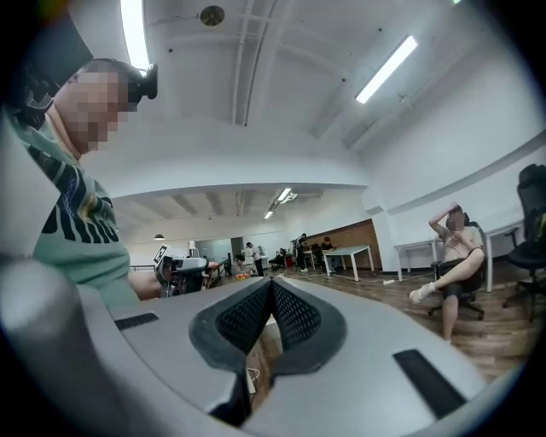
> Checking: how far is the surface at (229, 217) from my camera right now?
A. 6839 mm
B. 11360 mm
A.
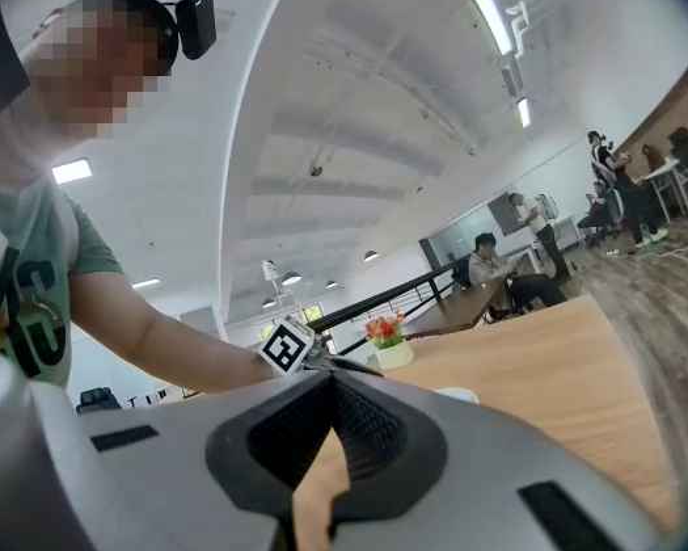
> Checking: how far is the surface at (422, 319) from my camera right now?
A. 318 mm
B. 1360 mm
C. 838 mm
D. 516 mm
B.
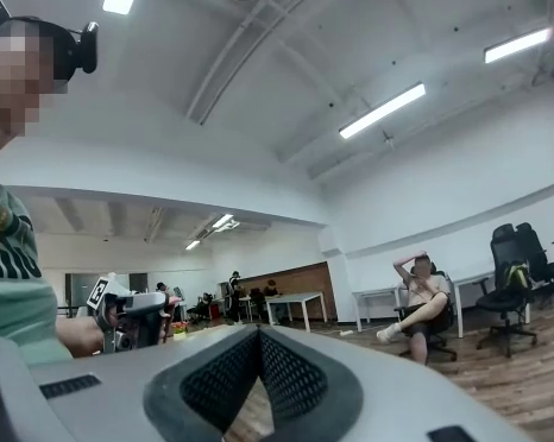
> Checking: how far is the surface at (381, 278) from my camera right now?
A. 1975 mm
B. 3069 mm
B.
